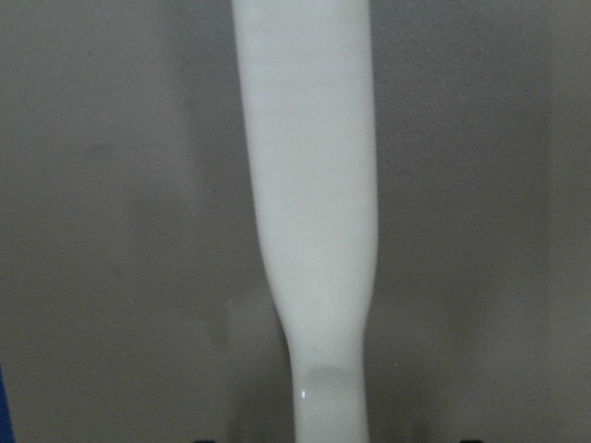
Question: How far back from the lens is the point at (x=159, y=185)? Round it.
Answer: 19 cm

Question: What's the camera's distance to the point at (x=544, y=303)? Round it.
Answer: 19 cm

Question: How far is the point at (x=197, y=309) from where the picture was taken? Round it.
Answer: 20 cm

Question: What distance is the point at (x=564, y=33) from the camera at? Round it.
Answer: 17 cm

Question: I'd like the distance from the camera to the point at (x=284, y=336). Round it.
Answer: 20 cm

Question: What is the distance between the camera and the point at (x=30, y=157)? Round it.
Answer: 20 cm

Question: Range to the point at (x=214, y=170)? Round it.
Answer: 19 cm

